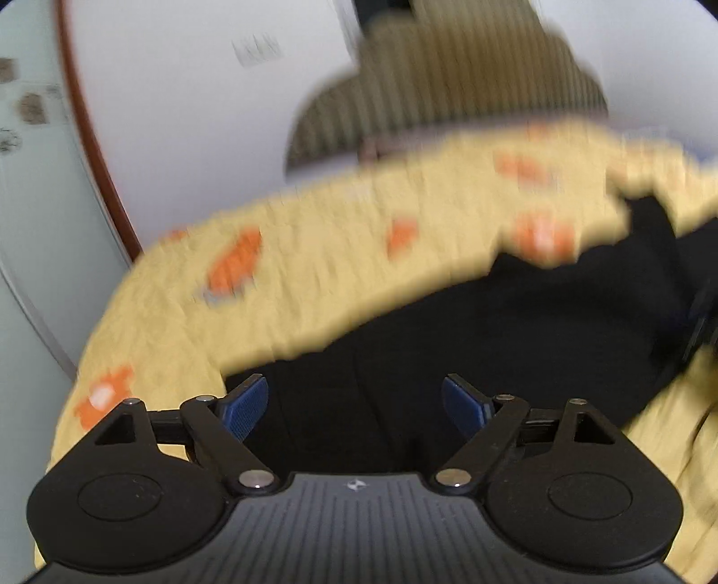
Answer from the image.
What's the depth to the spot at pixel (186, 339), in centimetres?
Approximately 35.5 centimetres
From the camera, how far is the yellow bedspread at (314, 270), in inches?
Approximately 16.8 inches
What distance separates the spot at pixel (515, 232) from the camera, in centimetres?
Approximately 40.8 centimetres
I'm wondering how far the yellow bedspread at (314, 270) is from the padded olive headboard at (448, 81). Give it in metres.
Approximately 1.408 metres
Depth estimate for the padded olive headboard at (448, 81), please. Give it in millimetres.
Approximately 1297 millimetres
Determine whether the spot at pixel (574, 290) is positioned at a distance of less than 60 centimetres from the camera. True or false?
True
